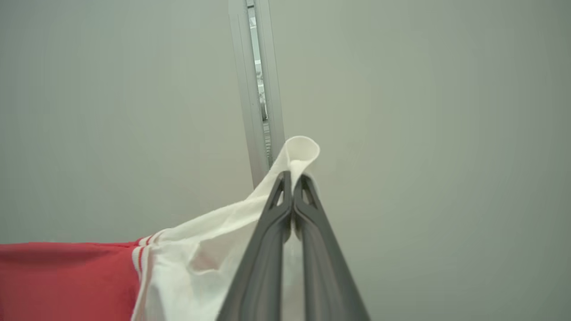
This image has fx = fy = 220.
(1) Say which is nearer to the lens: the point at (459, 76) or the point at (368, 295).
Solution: the point at (459, 76)
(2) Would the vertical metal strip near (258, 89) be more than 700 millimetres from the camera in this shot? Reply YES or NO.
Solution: NO
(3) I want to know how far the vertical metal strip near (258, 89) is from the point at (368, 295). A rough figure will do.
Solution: about 518 millimetres
